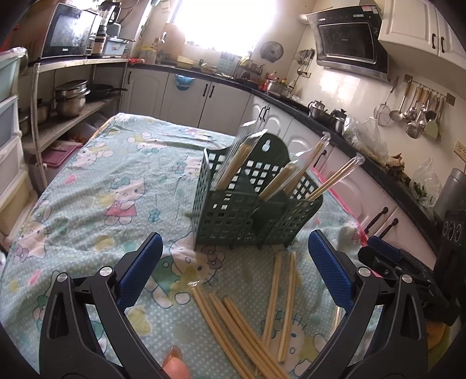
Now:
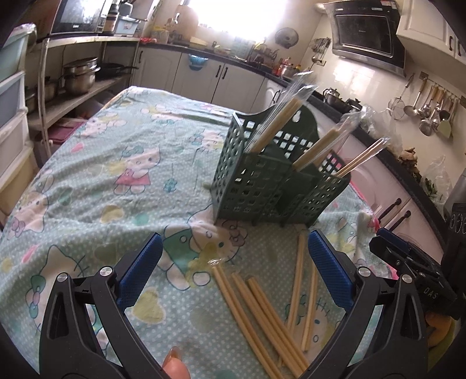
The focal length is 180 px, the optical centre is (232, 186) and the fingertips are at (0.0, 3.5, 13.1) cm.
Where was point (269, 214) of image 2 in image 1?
[244, 238]
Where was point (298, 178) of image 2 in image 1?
[268, 206]
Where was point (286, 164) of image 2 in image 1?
[252, 196]
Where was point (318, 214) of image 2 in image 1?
[295, 234]
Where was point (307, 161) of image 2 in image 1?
[274, 191]
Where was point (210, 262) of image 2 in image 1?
[189, 284]
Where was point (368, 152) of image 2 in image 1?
[341, 173]
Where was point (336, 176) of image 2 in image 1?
[307, 200]
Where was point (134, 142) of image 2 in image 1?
[121, 173]
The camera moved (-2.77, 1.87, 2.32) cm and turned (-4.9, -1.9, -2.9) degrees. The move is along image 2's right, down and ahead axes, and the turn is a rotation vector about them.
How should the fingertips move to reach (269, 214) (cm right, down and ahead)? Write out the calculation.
In image 1: (244, 238)
Lens distortion: small
With the camera's turn undone = (244, 238) rotated by (4.9, 1.9, 2.9) degrees = (247, 222)
Parallax in x = 247 − 269 = -22 px
Pixels from centre = 247 − 232 = 15 px
Depth = (focal length × move right − pixels from centre × move ahead) / parallax = (180 × (-2.77) − 15 × 2.32) / (-22) = (-498.6 − 34.8) / (-22) = -533.4 / (-22) = 24.2 cm
Right of the camera = (x − centre x) × depth / focal length = (269 − 232) × 24.2 / 180 = 5.0 cm
Down from the camera = (y − centre y) × depth / focal length = (214 − 186) × 24.2 / 180 = 3.8 cm
From the fingertips = (right, down, depth) − fingertips = (5.0, 3.8, 24.2) − (0.0, 3.5, 13.1) = (5.0, 0.3, 11.1) cm
Between the fingers? no
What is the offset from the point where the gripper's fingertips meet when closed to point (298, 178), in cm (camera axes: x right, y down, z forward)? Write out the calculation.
In image 1: (268, 206)
Lens distortion: too large to triangulate
Estimated depth ≈ 20.5 cm
Right of the camera ≈ 7.9 cm
Down from the camera ≈ -0.9 cm
From the fingertips = (right, down, depth) − fingertips = (7.9, -0.9, 20.5) − (0.0, 3.5, 13.1) = (7.9, -4.4, 7.4) cm
Between the fingers? no
